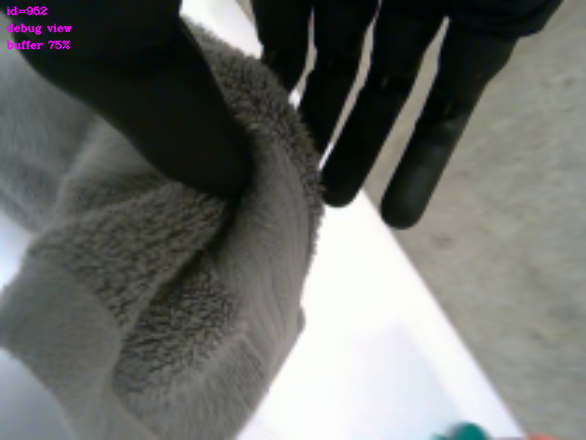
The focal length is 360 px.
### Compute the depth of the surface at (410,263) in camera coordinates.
67.4 centimetres.

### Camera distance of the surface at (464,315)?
Maybe 62.8 centimetres.

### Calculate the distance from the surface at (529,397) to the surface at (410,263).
I'd say 27.9 centimetres.

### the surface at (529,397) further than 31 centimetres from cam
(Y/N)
Y

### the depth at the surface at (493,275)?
Its depth is about 59.9 centimetres.

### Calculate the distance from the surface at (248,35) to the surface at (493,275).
Roughly 69.6 centimetres in a straight line.

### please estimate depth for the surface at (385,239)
Maybe 65.2 centimetres.

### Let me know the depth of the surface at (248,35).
The surface at (248,35) sits about 80.5 centimetres away.

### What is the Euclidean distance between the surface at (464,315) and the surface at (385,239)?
I'd say 18.9 centimetres.

